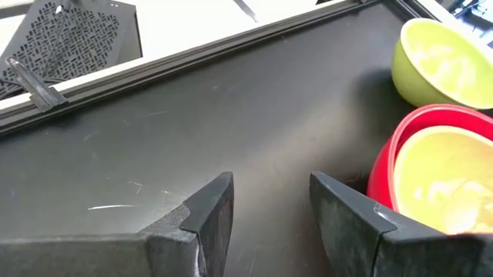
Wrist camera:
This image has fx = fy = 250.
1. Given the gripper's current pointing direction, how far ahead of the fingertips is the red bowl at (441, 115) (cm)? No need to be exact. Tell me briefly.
Roughly 19 cm.
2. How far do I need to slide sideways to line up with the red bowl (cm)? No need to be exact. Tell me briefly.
About 21 cm to the right, I think.
